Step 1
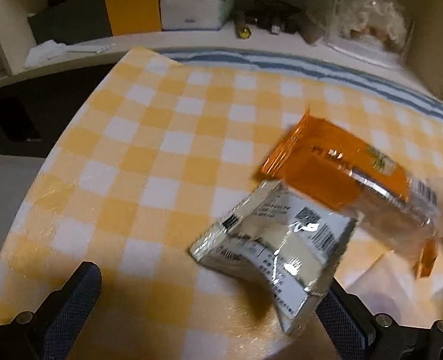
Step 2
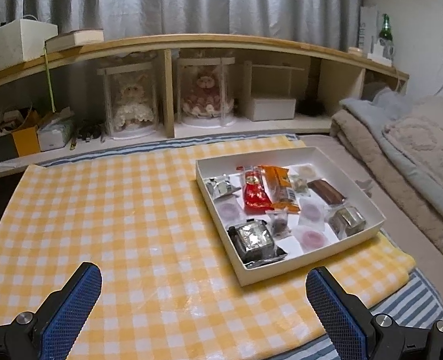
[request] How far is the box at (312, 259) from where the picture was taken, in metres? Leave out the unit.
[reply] 0.36
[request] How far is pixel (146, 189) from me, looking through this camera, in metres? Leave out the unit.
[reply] 0.49
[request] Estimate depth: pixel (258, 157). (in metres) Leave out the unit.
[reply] 0.57
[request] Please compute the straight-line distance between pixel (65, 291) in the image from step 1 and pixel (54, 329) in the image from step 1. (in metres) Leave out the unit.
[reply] 0.02
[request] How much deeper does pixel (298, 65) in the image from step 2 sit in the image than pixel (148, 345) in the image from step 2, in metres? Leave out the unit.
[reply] 0.68
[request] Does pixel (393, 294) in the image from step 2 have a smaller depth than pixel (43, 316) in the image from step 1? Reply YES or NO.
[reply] NO.
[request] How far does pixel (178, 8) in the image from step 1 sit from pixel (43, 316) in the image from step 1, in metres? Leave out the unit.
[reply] 0.33
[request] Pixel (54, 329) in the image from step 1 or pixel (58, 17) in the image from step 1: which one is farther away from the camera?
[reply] pixel (58, 17) in the image from step 1
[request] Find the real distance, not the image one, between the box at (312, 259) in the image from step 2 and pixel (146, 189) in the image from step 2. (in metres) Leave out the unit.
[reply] 0.34
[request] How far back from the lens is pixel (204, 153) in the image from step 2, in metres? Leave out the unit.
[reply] 0.61
